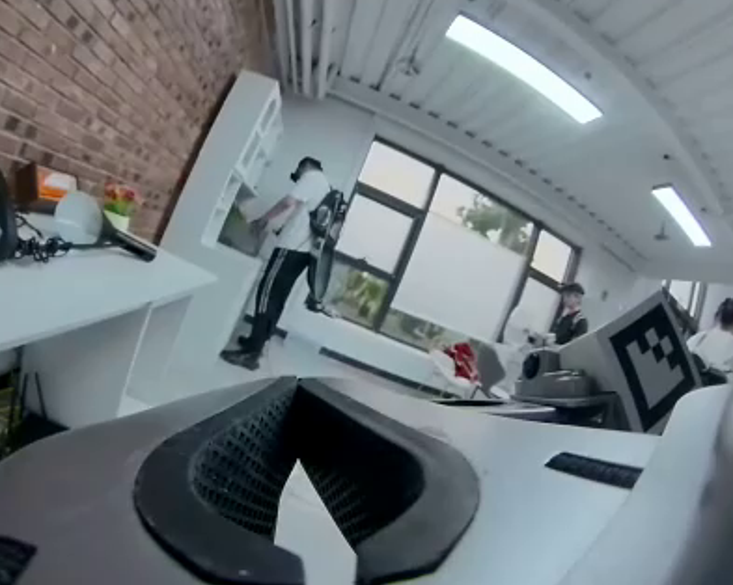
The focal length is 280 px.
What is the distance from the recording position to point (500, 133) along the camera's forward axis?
9.005 feet

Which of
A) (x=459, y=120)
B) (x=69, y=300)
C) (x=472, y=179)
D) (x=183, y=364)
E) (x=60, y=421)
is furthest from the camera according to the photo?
(x=472, y=179)

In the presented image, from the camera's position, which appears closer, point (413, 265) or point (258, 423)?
point (258, 423)

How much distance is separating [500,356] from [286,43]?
335.9 cm

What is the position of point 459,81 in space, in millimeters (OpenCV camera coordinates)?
(952, -1841, 2163)

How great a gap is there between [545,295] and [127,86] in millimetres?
4865

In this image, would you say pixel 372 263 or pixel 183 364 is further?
pixel 372 263

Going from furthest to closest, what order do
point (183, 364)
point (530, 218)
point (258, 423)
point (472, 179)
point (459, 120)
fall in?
point (530, 218) > point (472, 179) > point (459, 120) > point (183, 364) > point (258, 423)

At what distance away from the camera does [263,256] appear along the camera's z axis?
2034 millimetres

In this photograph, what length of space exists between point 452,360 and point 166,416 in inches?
105.51

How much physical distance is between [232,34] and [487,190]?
10.715 ft

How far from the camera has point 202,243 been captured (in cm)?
146.2

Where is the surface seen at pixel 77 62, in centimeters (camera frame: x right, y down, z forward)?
(-82.8, -67.3, 37.4)

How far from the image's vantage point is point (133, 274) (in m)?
0.54

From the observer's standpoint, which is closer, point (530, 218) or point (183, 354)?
point (183, 354)

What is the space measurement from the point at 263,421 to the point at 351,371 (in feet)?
9.68

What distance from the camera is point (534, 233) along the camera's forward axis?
3754mm

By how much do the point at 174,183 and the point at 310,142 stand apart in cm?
170.8

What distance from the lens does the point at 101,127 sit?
2.025 feet

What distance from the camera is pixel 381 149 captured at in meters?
3.03

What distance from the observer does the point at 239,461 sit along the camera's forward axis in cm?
6.9

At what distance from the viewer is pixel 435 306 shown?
3550 mm

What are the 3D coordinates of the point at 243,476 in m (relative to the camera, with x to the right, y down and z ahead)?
(-0.031, 0.053, 0.070)
